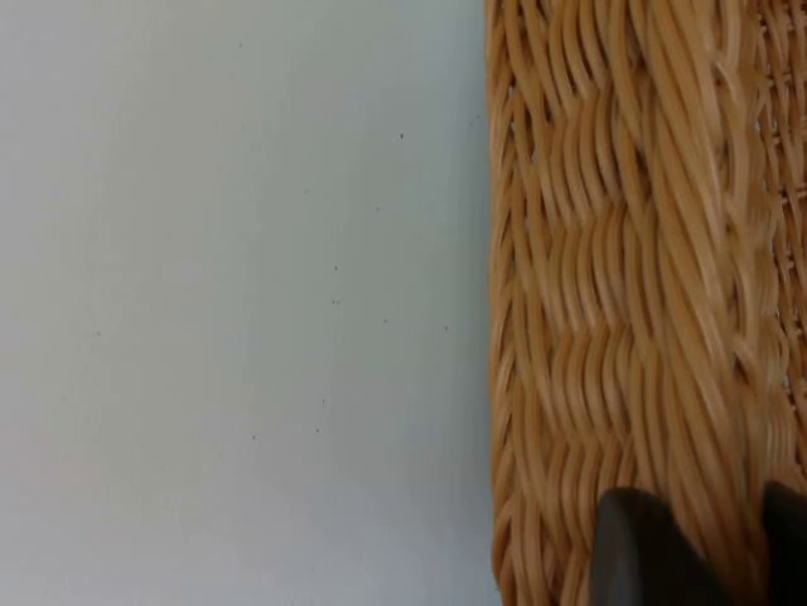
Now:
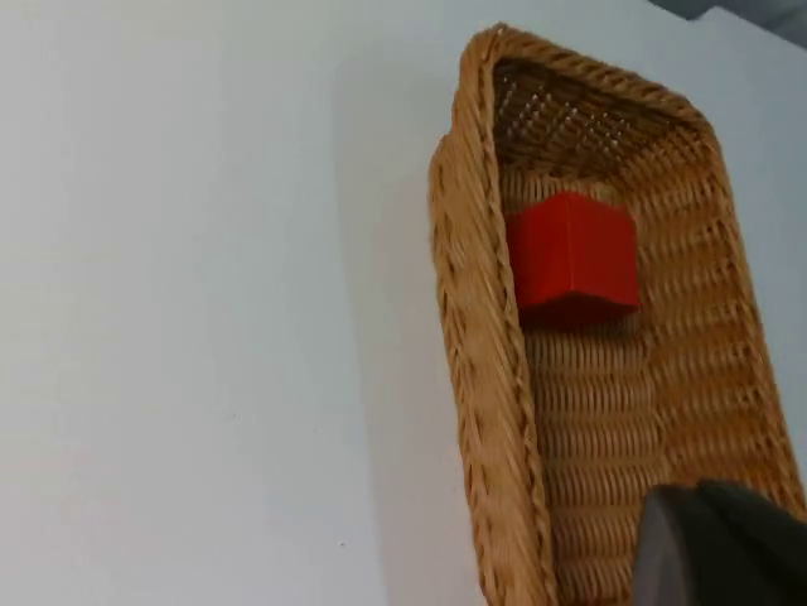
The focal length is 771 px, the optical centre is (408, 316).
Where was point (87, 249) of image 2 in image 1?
out of view
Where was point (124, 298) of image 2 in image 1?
out of view
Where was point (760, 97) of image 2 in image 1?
out of view
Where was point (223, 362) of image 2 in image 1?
out of view
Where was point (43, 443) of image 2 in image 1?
out of view
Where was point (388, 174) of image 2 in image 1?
out of view
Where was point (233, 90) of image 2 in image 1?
out of view
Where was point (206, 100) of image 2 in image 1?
out of view
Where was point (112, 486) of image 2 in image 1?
out of view
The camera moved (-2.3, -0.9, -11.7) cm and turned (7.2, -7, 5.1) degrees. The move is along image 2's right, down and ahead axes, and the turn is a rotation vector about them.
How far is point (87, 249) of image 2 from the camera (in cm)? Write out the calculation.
Same point in image 1: out of view, so can't triangulate
Depth by eye ≈ 30.5 cm
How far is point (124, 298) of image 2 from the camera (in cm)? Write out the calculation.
Same point in image 1: out of view, so can't triangulate
Depth by eye ≈ 30.7 cm
